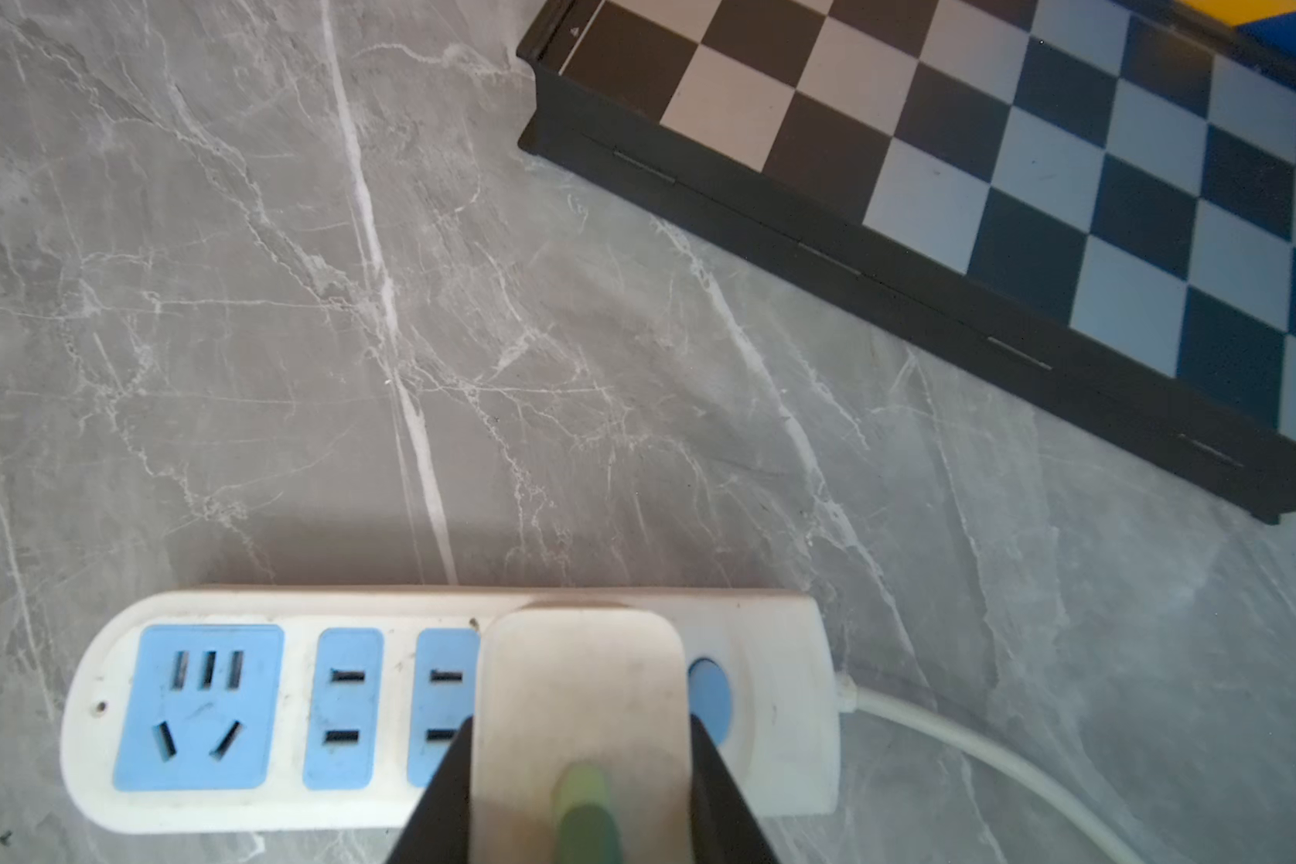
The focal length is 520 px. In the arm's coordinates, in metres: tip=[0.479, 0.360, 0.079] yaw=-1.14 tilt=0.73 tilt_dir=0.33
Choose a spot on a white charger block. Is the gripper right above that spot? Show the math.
White charger block: at (581, 670)
Going straight down, the gripper lands at: (585, 746)
Error right in the picture ~ -0.003 m
Error up in the picture ~ 0.015 m
Picture right, in the arm's axes = (cos(yaw), sin(yaw)) = (cos(-1.14), sin(-1.14)) = (0.418, -0.909)
Picture up, in the arm's axes = (-sin(yaw), cos(yaw)) = (0.909, 0.418)
Move = error right * picture right + error up * picture up = -0.003 * (0.418, -0.909) + 0.015 * (0.909, 0.418) = (0.012, 0.009) m
Target = tip + move = (0.479, 0.360) + (0.012, 0.009) = (0.491, 0.369) m
Distance to move = sqrt(0.012**2 + 0.009**2) = 0.015 m
Lined up (within 0.02 m)? 0.015 < 0.02, so yes
